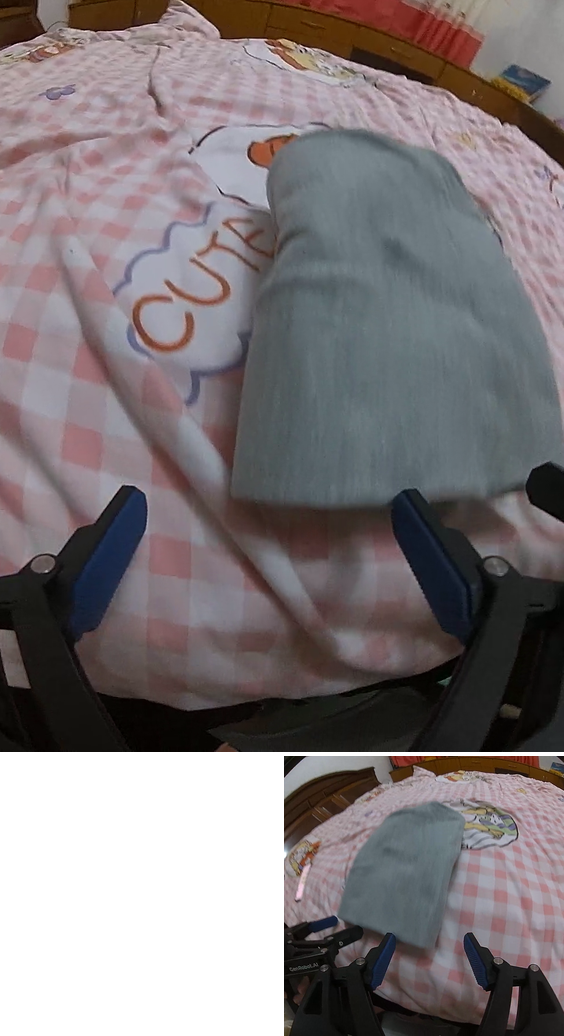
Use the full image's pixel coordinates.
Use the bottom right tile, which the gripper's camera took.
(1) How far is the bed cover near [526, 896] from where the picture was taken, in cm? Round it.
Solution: 13 centimetres
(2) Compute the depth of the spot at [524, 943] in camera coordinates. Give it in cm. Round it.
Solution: 11 centimetres
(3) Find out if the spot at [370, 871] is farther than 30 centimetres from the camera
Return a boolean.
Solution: false
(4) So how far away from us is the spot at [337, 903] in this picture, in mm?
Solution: 226 millimetres
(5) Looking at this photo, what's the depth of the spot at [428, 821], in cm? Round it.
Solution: 18 centimetres
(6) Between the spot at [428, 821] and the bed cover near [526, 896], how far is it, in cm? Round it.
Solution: 17 centimetres
